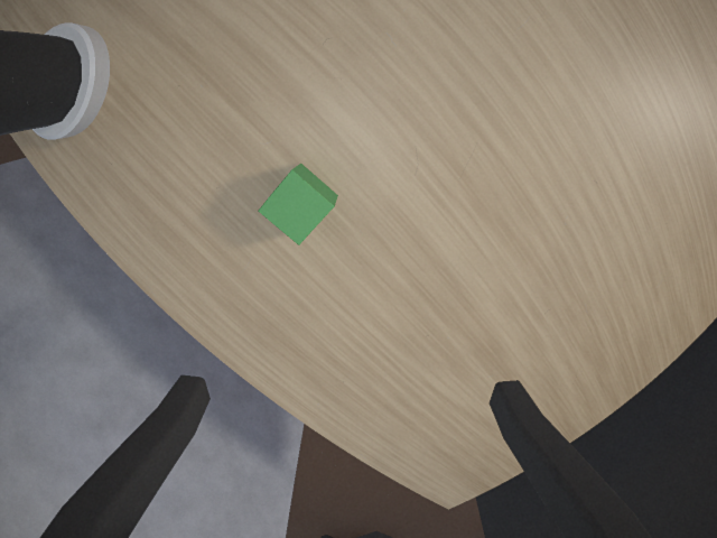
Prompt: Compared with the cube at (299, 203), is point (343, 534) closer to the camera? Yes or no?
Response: no

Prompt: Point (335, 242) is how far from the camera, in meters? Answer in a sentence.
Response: The camera sees point (335, 242) at a depth of 0.236 meters.

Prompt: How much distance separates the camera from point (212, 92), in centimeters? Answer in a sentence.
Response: The camera sees point (212, 92) at a depth of 19.6 centimeters.

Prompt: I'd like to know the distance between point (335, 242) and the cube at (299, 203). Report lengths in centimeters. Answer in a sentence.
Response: The Euclidean distance from point (335, 242) to the cube at (299, 203) measures 5.0 centimeters.

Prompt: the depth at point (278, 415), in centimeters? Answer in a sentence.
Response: From the lens, point (278, 415) is about 78.1 centimeters away.

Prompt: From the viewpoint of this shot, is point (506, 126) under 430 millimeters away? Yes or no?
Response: yes

